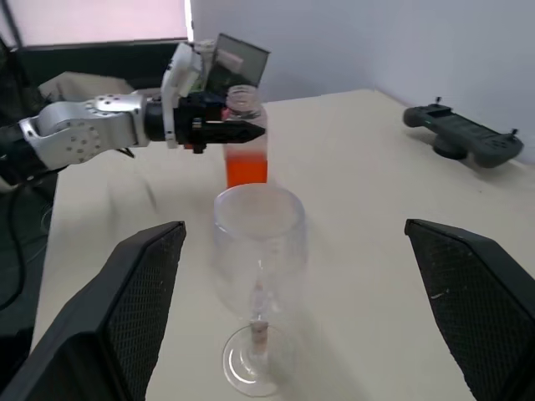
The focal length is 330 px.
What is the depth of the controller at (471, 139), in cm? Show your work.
True size ≈ 21.1 cm
Edge pixels: (404, 111), (513, 157)
Apparent size = √((513 - 404)² + (157 - 111)²) = 118 px
Distance from the camera = focal length × true size / apparent size = 330 × 21.1 / 118 = 59.0 cm
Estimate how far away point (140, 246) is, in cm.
7.7
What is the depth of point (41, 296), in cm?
35.3
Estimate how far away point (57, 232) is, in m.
0.43
